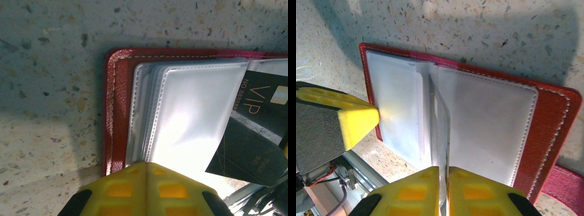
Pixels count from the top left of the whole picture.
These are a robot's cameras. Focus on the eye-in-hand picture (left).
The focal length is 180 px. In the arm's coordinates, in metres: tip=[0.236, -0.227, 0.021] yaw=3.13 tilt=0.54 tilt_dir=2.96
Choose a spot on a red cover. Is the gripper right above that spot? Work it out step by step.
Red cover: pixel (118, 90)
Where the gripper would land: (135, 156)
Gap right in the image ~ -0.010 m
Gap up in the image ~ 0.049 m
Image right, in the arm's axes = (cos(yaw), sin(yaw)) = (cos(3.13), sin(3.13)) = (-1.000, 0.012)
Image up, in the arm's axes = (-sin(yaw), cos(yaw)) = (-0.012, -1.000)
Move = gap right * image right + gap up * image up = -0.010 * (-1.000, 0.012) + 0.049 * (-0.012, -1.000) = (0.009, -0.049) m
New position = tip + move = (0.236, -0.227) + (0.009, -0.049) = (0.245, -0.276) m
Length of the move = sqrt(0.009**2 + (-0.049)**2) = 0.050 m
Lined up (within 0.02 m)? 0.050 >= 0.02, so no
